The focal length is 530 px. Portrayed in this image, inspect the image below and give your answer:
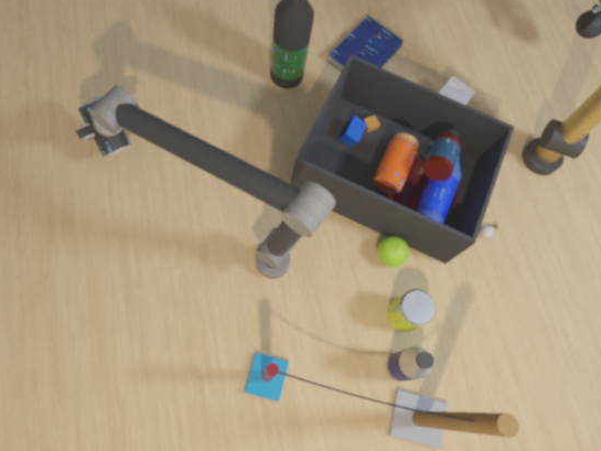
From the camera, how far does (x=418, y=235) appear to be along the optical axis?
3.768ft

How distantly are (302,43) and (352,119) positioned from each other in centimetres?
21.8

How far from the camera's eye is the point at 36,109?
4.086 feet

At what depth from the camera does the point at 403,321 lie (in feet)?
3.564

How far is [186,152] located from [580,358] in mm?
962

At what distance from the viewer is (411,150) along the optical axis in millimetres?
1179

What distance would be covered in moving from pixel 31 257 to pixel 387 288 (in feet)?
2.550

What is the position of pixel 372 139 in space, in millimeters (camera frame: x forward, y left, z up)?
(1306, -179, 215)

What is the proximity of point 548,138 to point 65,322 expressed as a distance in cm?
114.0

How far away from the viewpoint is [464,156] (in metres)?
1.317

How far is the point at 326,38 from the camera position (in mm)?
1394

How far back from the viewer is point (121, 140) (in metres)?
1.128

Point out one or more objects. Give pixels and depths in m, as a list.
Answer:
- bottle (291,38): 1.140 m
- book (366,44): 1.365 m
- jar (396,163): 1.159 m

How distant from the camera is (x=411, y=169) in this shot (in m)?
1.273

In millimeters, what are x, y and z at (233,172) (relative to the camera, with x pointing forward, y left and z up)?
(807, 103, 82)
